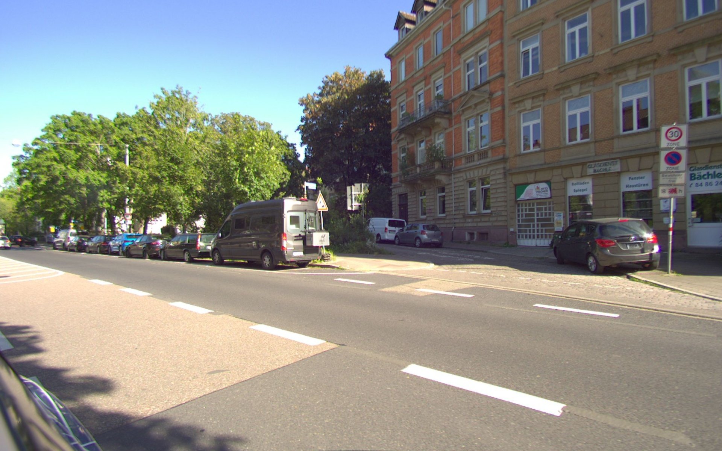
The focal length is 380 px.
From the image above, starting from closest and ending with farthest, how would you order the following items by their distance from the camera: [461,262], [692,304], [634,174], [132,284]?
1. [692,304]
2. [132,284]
3. [461,262]
4. [634,174]

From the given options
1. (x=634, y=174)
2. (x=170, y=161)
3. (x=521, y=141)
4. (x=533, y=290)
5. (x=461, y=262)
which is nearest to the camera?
(x=533, y=290)

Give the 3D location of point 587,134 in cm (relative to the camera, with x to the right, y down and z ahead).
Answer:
(1103, -415, 1782)

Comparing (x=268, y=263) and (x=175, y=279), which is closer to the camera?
(x=175, y=279)

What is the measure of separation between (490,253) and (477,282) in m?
7.36

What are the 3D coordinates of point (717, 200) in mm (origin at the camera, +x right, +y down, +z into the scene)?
(18540, -1173, 19211)

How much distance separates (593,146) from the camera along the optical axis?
17461 mm

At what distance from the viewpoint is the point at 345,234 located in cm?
2102

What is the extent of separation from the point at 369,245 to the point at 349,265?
473 cm

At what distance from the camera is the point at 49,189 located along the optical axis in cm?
3875

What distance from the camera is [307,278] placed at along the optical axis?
10796mm

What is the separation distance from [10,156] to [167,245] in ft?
100

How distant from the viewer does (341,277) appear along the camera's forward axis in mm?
10776

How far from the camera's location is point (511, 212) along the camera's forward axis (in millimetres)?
20799

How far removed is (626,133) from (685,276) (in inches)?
359

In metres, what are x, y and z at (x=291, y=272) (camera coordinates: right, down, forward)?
(-2.13, 1.55, 12.48)

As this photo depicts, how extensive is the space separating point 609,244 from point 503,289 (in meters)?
4.46

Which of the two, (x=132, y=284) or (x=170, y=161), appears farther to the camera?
(x=170, y=161)

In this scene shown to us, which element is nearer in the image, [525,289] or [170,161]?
[525,289]

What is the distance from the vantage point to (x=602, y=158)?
55.9ft

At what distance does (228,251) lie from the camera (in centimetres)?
1632

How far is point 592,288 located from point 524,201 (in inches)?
499

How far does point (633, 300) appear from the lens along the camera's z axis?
7.46 metres
